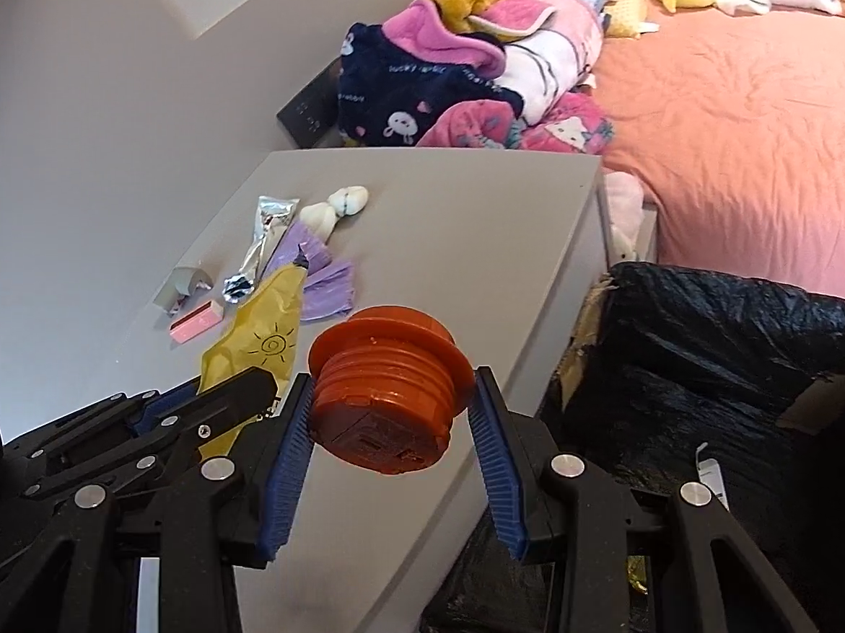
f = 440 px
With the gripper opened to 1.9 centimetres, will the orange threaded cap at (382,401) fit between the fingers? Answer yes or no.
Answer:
No.
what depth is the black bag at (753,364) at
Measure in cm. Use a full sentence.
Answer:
The distance from the camera to the black bag at (753,364) is 31.9 centimetres.
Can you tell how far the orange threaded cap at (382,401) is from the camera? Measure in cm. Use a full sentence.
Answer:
Seen from the camera, the orange threaded cap at (382,401) lies at a depth of 9.5 centimetres.
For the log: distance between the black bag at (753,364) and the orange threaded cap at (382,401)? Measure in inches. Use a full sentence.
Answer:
The straight-line distance between the black bag at (753,364) and the orange threaded cap at (382,401) is 16.6 inches.
